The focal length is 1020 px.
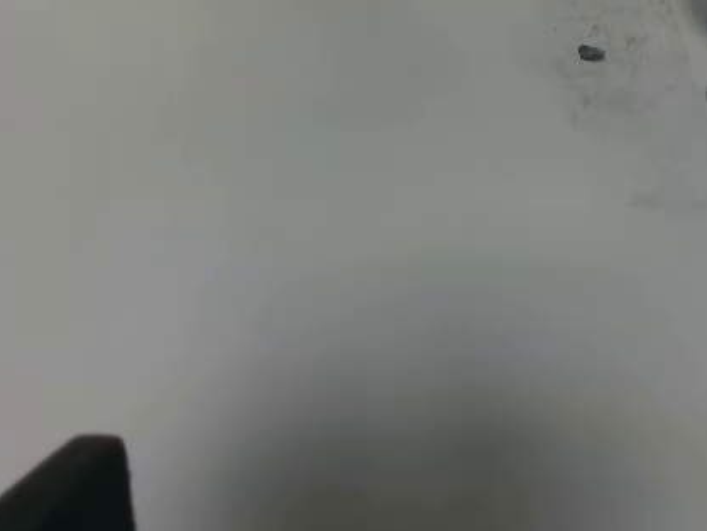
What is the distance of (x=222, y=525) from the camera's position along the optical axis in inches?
13.13

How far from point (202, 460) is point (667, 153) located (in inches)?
8.42

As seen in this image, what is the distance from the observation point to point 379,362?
1.182 ft

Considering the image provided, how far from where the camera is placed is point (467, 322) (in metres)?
0.367

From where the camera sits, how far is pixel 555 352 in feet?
1.181

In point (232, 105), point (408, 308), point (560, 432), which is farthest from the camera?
point (232, 105)

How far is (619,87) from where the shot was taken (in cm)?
42.0

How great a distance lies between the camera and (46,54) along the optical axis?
17.05 inches

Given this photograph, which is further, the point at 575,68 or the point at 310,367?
the point at 575,68

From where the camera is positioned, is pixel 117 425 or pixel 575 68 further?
pixel 575 68

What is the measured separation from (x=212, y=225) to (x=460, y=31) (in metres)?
0.140

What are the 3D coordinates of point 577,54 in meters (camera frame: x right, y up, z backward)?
(0.096, 0.090, -0.430)

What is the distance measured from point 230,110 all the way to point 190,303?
0.088 m

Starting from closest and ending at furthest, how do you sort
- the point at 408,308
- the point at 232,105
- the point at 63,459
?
1. the point at 63,459
2. the point at 408,308
3. the point at 232,105

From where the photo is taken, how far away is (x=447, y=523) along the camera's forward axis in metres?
0.332

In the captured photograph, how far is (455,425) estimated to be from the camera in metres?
0.348

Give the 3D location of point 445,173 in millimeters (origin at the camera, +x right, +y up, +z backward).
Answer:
(36, 36, -400)

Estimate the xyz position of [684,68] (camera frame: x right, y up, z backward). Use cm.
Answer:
(14.0, 8.4, -42.5)

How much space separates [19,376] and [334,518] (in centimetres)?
11.8

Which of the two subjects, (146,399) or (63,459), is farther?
(146,399)

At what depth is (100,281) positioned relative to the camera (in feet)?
1.243

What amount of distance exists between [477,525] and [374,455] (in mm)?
40
